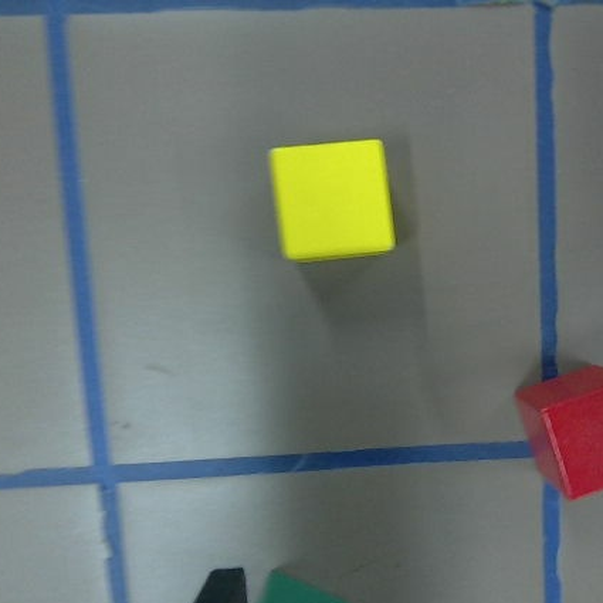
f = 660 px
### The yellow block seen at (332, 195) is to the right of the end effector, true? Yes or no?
no

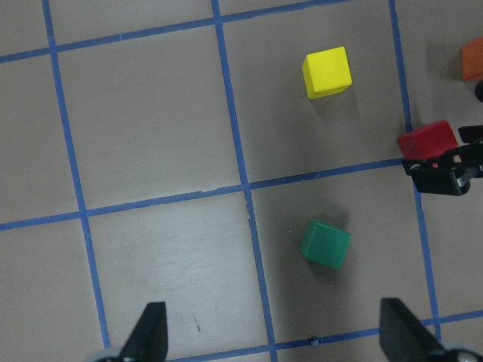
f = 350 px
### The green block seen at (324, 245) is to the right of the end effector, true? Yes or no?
yes

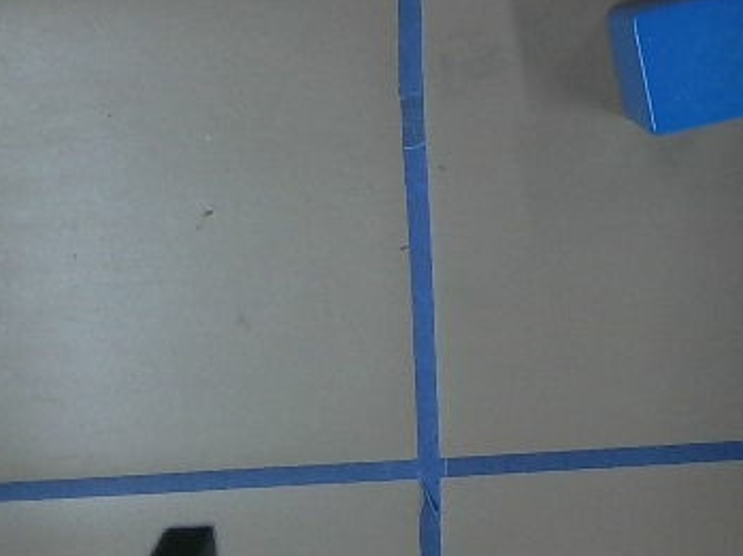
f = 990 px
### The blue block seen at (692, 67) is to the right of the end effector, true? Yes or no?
yes

